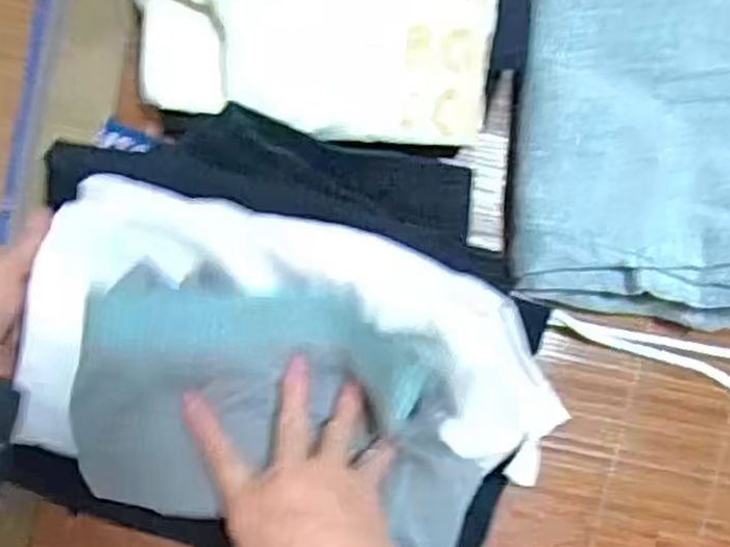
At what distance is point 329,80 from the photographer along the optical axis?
0.497 m

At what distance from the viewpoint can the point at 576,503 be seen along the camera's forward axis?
1.800 ft

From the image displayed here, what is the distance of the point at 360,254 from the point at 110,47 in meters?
0.245

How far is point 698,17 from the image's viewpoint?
0.533 meters

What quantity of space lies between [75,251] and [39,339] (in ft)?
0.179

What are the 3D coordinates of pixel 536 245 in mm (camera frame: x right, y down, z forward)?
(104, -15, 516)

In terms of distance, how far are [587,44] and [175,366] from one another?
320mm

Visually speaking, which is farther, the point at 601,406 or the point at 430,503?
the point at 601,406

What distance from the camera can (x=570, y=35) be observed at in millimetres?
532

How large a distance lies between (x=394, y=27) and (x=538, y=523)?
1.089 feet

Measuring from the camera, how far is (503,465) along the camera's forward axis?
1.578 ft

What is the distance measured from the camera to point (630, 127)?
0.528 metres

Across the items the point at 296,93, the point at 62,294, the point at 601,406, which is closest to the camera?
the point at 62,294

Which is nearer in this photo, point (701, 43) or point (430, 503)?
point (430, 503)

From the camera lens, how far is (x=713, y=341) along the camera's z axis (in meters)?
0.554

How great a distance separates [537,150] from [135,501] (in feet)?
1.069

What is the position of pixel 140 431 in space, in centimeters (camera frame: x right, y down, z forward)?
(-12.7, 9.0, 43.9)

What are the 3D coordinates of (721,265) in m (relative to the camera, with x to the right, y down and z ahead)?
(0.207, -0.002, 0.502)

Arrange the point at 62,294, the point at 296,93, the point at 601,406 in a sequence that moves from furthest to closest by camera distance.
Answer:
the point at 601,406 → the point at 296,93 → the point at 62,294

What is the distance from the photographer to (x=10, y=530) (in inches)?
20.27

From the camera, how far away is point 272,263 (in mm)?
449

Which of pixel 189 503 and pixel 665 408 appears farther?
pixel 665 408

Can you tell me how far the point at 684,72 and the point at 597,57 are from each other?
0.172ft
